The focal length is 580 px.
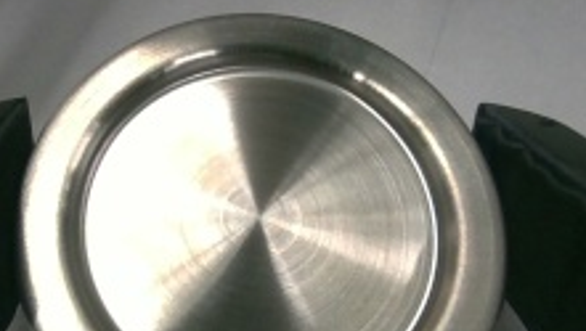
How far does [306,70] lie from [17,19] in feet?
0.224

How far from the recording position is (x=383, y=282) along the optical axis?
0.076m

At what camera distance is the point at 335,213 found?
7.9 cm

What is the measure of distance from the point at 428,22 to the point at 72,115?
0.081 meters

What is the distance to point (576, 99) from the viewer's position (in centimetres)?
12.5

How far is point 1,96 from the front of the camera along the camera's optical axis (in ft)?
0.354

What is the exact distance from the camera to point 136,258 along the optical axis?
7.3cm

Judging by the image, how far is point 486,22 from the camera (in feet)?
0.429

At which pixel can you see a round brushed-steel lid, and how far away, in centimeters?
[258,271], 7.5 centimeters

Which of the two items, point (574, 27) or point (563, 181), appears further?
point (574, 27)

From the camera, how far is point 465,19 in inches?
5.13

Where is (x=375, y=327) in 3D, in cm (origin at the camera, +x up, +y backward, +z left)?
(-2.0, -7.3, -1.0)

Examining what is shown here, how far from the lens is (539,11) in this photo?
0.439 ft

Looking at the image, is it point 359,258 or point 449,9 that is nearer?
point 359,258

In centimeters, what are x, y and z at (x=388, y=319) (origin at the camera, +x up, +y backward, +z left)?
(-1.9, -7.4, -1.2)

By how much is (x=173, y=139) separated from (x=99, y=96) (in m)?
0.012
